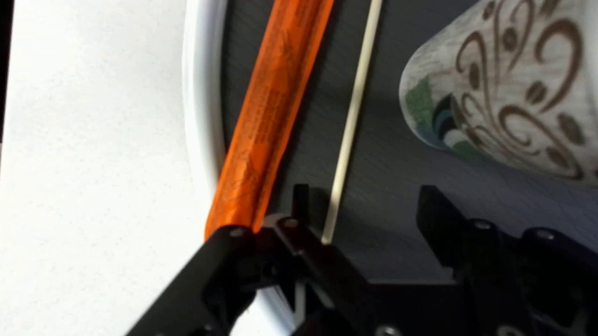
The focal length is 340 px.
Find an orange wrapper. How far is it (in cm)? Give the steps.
Position in the image: (297, 20)
Edge pixels: (241, 111), (292, 126)
Apparent span = sqrt((292 - 241)^2 + (126 - 111)^2) = 53 px
Real span: about 2.5 cm
Distance from the camera = focal length * real span / apparent span = 340 * 2.5 / 53 = 16.0 cm
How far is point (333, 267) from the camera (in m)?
0.093
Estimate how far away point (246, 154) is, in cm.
15.5
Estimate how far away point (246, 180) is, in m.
0.155
